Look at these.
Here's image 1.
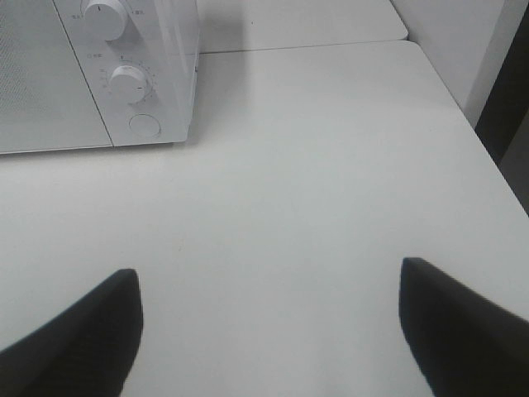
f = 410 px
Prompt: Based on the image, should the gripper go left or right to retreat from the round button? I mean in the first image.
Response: right

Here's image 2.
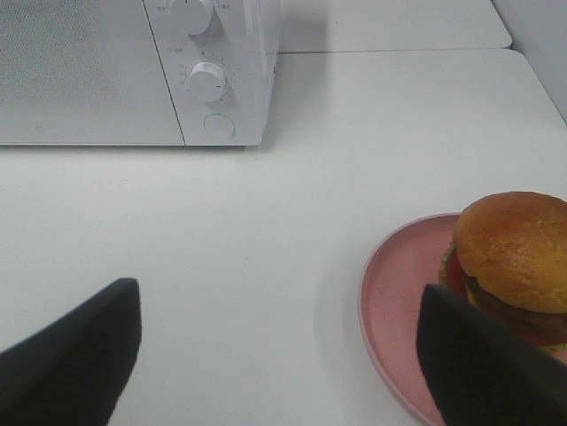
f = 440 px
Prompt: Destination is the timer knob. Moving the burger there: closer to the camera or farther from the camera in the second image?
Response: farther

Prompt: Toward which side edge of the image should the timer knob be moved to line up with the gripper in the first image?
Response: right

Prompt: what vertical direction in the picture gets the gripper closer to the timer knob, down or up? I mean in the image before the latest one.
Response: up

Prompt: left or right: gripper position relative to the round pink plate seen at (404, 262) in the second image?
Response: left

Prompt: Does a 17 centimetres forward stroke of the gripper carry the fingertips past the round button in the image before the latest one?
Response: no

